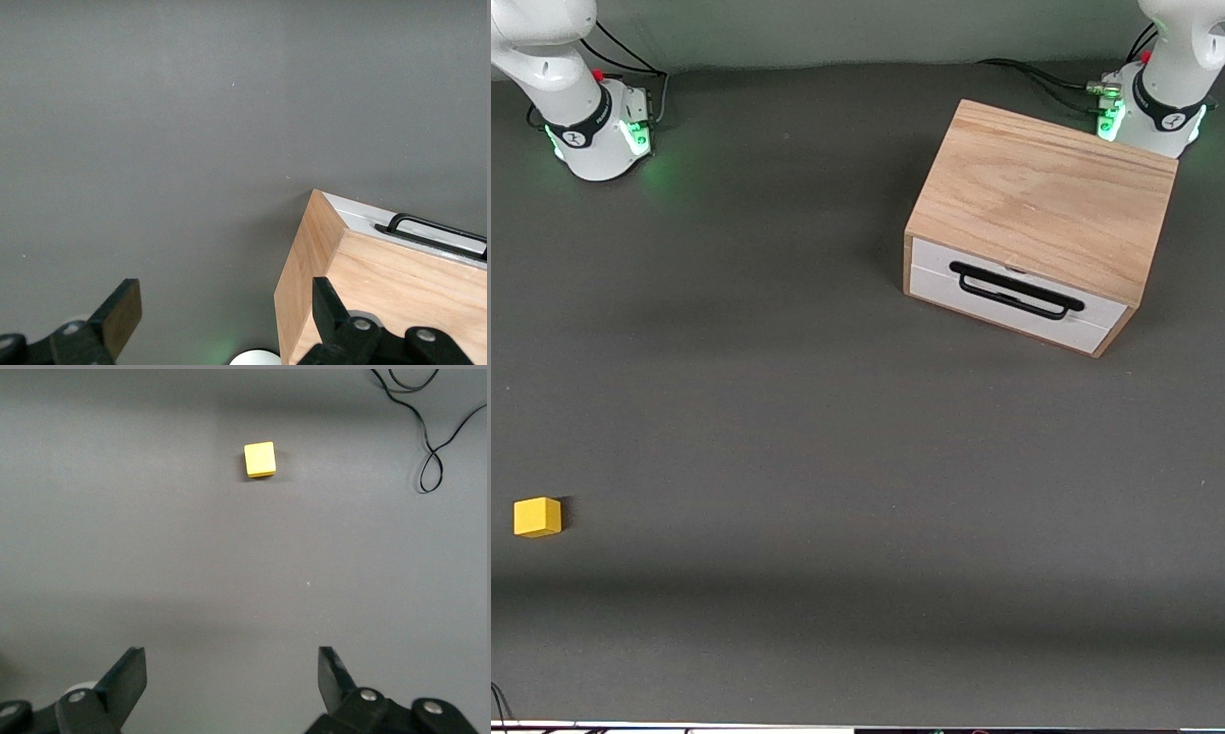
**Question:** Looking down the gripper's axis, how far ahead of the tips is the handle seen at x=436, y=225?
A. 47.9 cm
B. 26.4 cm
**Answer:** B

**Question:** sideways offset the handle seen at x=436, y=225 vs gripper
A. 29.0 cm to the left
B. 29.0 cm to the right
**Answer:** B

